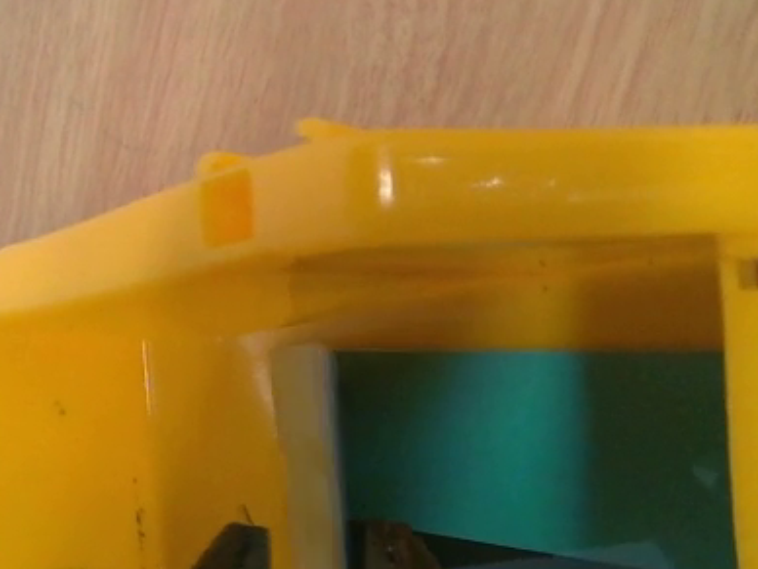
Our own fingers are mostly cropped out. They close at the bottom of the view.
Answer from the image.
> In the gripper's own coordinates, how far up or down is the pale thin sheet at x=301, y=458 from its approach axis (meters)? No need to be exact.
Down by 0.03 meters.
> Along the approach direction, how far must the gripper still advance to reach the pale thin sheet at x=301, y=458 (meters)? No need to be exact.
0.06 meters.
